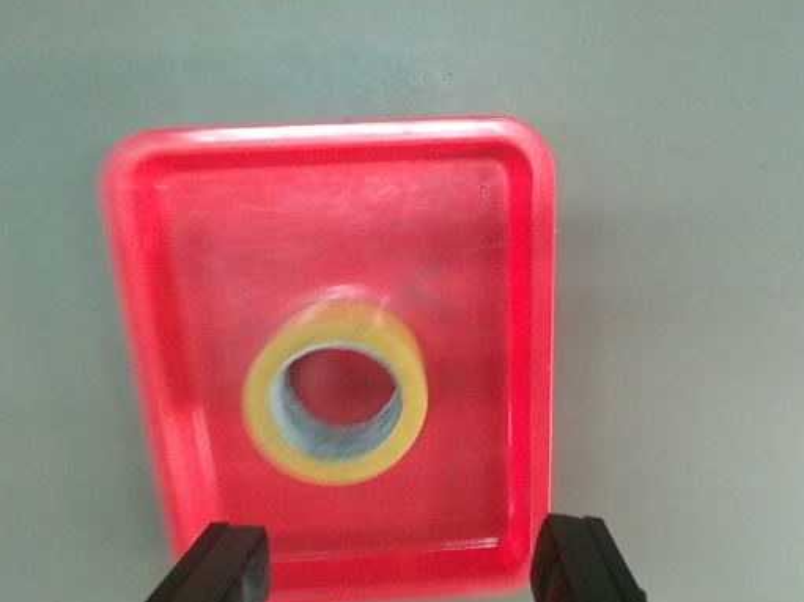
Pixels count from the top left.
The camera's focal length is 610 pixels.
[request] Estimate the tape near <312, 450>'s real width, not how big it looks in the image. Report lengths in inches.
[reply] 4.8 inches
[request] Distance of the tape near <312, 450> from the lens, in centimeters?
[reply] 39.5 centimeters
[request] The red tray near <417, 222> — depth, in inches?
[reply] 15.5 inches
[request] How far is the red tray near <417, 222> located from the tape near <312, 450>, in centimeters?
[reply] 16.3 centimeters
